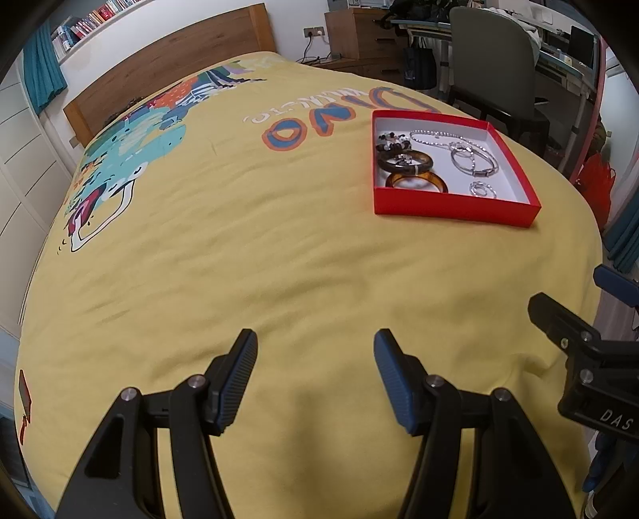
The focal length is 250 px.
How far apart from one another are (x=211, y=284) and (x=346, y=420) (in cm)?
17.8

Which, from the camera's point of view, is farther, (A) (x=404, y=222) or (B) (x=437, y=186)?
(B) (x=437, y=186)

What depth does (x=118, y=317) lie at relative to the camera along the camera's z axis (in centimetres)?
23.4

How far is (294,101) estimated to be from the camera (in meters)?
0.491

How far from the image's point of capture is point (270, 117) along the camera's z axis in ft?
1.414

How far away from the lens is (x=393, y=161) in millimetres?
278

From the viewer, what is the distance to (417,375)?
7.8cm

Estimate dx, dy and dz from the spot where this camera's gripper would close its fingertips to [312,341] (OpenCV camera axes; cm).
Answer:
(-0.3, 2.1, 5.4)

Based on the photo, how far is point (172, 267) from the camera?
10.08 inches

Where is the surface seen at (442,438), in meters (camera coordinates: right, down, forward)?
(0.034, 0.046, 0.048)

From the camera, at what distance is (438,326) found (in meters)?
0.170

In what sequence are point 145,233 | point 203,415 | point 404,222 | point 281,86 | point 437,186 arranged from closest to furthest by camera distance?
1. point 203,415
2. point 404,222
3. point 437,186
4. point 145,233
5. point 281,86

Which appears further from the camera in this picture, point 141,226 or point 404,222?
point 141,226

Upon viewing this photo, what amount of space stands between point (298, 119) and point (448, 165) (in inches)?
11.15

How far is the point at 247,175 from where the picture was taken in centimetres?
32.1

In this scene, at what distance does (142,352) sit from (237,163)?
298 mm

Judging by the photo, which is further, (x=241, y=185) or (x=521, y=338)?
(x=241, y=185)

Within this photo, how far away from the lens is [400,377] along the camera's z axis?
0.255 feet

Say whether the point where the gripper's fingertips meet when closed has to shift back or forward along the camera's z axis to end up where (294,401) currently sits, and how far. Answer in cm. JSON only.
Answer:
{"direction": "forward", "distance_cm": 2.8}

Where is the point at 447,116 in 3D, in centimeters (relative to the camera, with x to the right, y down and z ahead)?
(20.9, -24.3, 29.4)

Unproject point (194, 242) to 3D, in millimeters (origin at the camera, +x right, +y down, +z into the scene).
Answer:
(-146, -31, 269)

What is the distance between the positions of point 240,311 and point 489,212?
0.270 meters

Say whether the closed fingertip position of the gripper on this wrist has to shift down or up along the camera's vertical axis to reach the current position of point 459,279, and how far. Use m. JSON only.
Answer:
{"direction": "up", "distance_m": 0.026}

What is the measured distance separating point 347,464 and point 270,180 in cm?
31.6

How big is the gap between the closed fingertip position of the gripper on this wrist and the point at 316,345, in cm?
5.7

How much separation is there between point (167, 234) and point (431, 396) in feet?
1.107

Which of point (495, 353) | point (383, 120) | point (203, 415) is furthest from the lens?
point (383, 120)
